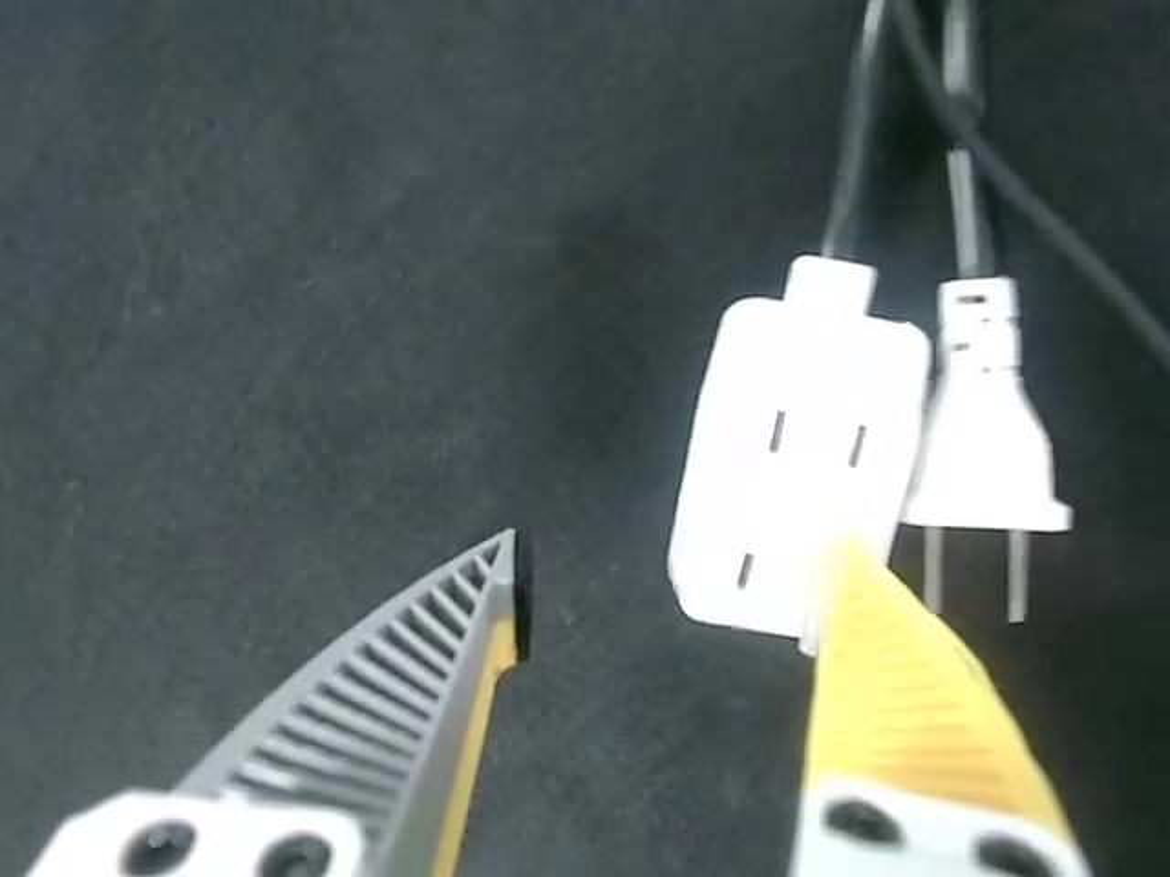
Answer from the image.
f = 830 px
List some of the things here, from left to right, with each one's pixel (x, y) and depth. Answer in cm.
1. white electrical plug: [807, 422], 11.6 cm
2. white electrical plug: [986, 457], 12.3 cm

